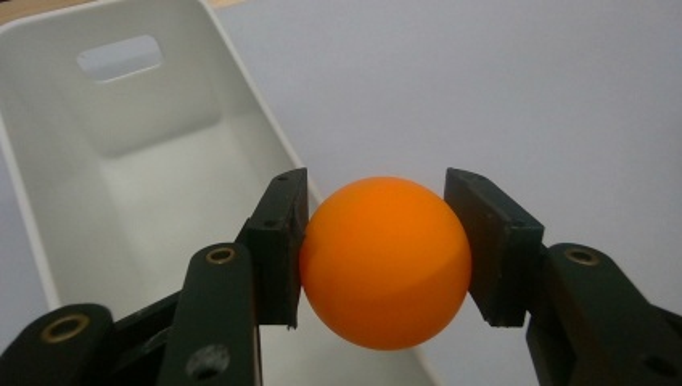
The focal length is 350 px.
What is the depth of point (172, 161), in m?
0.240
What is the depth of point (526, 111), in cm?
29.8
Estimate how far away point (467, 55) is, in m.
0.320
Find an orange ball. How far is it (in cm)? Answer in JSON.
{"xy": [386, 253], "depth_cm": 7.9}
